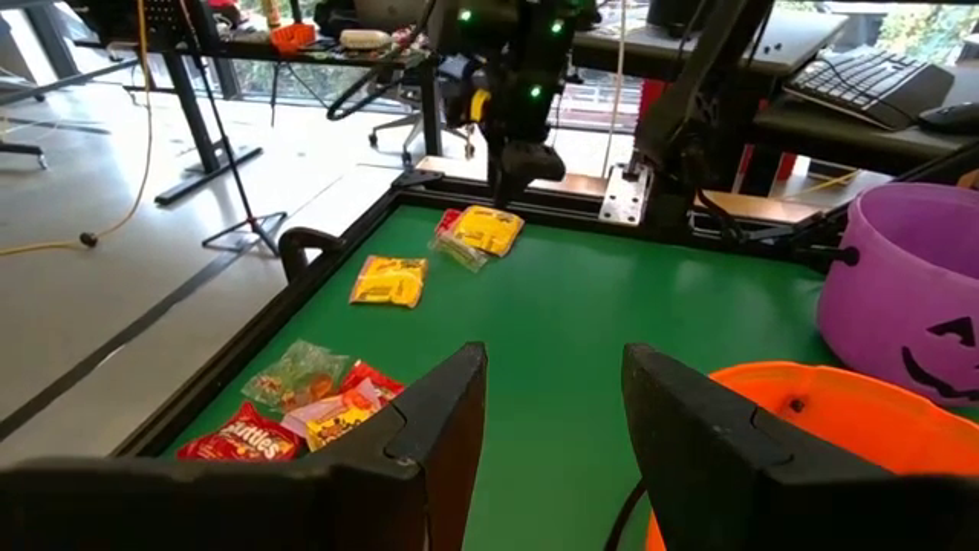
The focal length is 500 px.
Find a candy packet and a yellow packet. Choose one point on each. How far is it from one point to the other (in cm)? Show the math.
Candy packet: at (253, 438), depth ~ 36.6 cm
Yellow packet: at (389, 283), depth ~ 53.3 cm
Offset across the image ~ 13.2 cm
Depth offset = 53.3 - 36.6 = 16.7 cm
Total distance = sqrt(offset across the image**2 + depth offset**2) = sqrt(13.2**2 + 16.7**2) = 21.3 cm
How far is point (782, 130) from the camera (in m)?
0.83
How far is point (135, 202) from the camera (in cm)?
249.7
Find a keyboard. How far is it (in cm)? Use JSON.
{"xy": [892, 86], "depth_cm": 84.3}
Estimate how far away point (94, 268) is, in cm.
205.6
